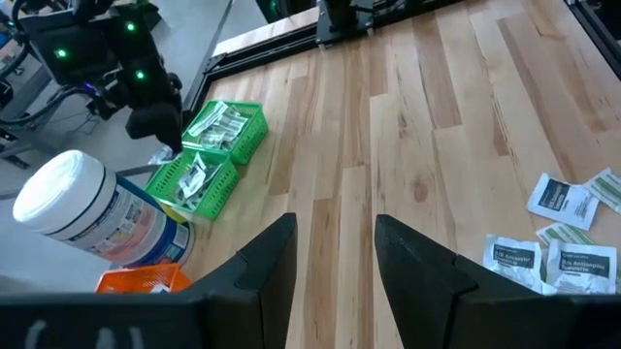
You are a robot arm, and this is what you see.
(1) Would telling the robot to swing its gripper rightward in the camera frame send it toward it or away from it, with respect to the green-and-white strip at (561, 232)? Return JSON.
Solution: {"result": "toward it"}
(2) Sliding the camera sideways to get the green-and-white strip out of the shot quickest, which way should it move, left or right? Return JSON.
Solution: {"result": "left"}
